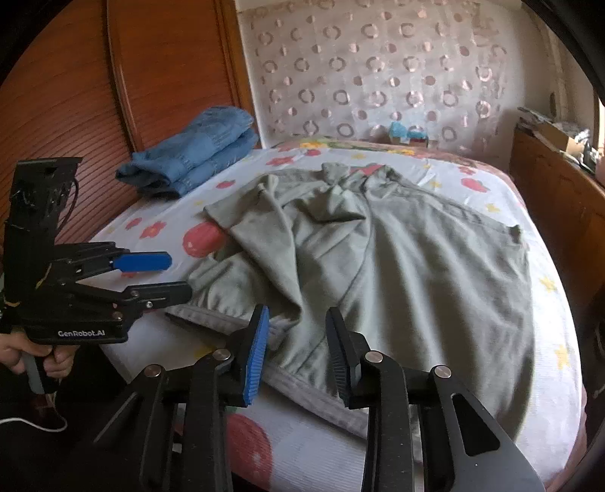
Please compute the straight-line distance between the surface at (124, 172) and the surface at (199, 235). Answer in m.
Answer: 0.241
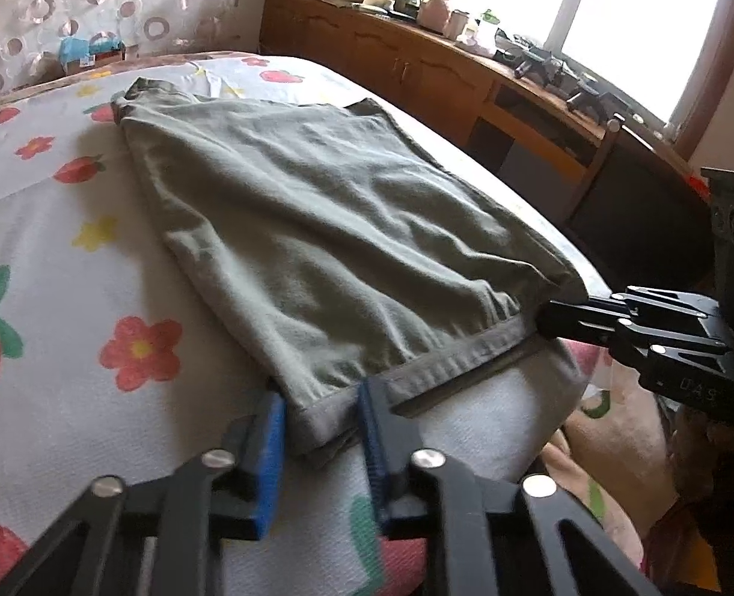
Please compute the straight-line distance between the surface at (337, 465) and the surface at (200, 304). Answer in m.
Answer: 0.085
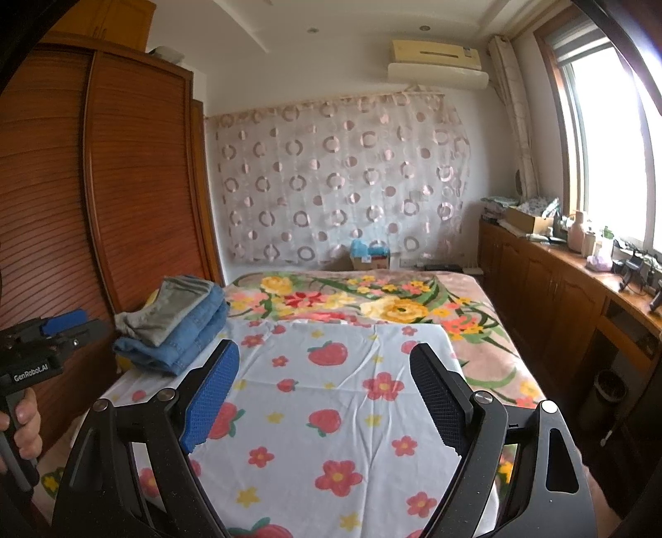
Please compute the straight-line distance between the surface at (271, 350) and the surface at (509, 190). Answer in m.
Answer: 2.392
